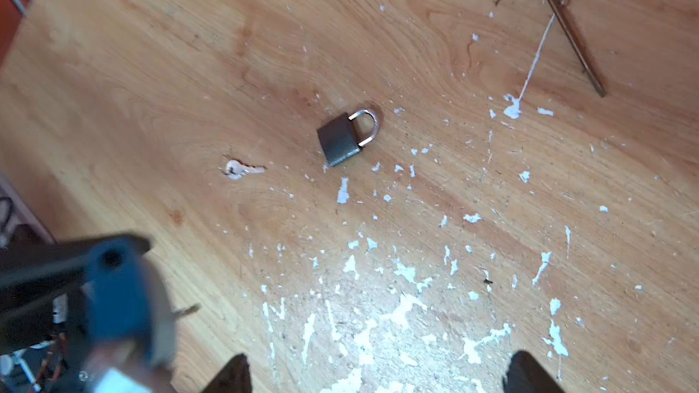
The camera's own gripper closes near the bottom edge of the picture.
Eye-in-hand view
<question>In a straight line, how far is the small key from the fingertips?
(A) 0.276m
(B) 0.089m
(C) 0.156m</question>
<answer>A</answer>
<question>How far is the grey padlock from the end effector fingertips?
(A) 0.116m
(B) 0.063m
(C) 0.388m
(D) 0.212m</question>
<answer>D</answer>
